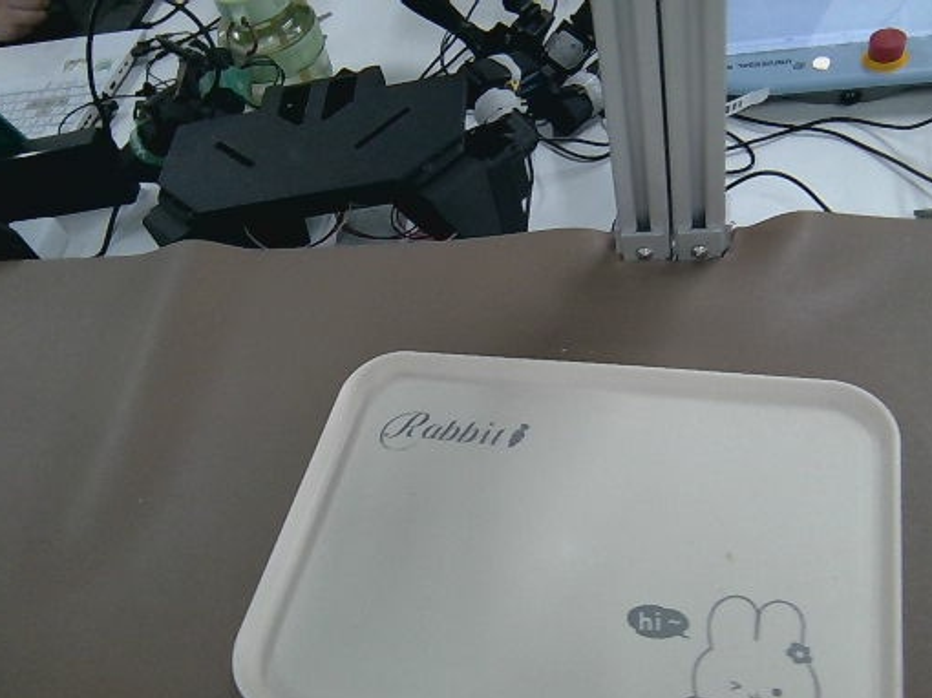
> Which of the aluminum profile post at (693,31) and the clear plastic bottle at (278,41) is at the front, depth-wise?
The aluminum profile post.
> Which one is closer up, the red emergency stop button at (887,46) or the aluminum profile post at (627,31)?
The aluminum profile post.
